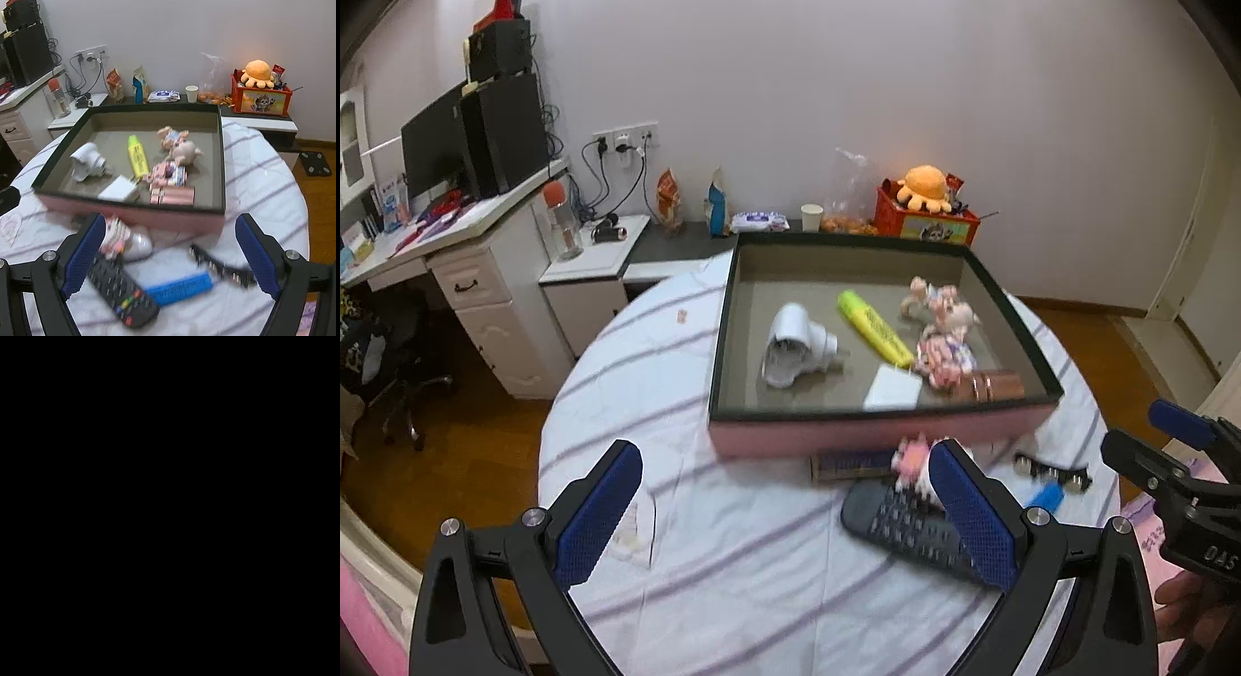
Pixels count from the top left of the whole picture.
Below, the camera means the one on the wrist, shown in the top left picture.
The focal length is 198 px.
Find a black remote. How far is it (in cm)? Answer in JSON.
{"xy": [122, 289], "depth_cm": 17.2}
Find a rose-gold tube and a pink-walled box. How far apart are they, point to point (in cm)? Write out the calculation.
Rose-gold tube: at (173, 196), depth ~ 22.9 cm
Pink-walled box: at (173, 219), depth ~ 22.3 cm
Difference in the image plane ~ 2.7 cm
Depth difference = 22.9 - 22.3 = 0.6 cm
Distance = sqrt(difference in the image plane**2 + depth difference**2) = sqrt(2.7**2 + 0.6**2) = 2.8 cm
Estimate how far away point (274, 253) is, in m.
0.071
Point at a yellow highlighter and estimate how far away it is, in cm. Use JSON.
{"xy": [137, 153], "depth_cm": 33.4}
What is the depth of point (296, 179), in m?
1.122
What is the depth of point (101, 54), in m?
1.067
